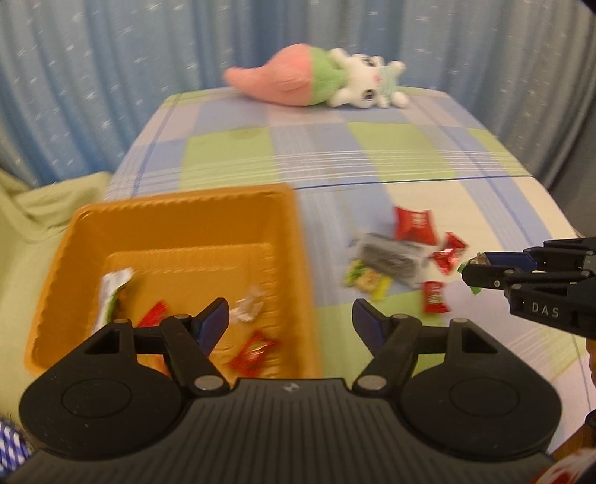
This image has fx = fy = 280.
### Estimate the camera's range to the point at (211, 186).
It's about 38.2 cm away.

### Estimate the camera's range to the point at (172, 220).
It's about 28.8 cm away.

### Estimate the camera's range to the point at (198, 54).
It's about 59.5 cm away.

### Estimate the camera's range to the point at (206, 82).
It's about 66.4 cm away.

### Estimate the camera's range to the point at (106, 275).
It's about 26.2 cm away.

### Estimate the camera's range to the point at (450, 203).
It's about 36.2 cm away.

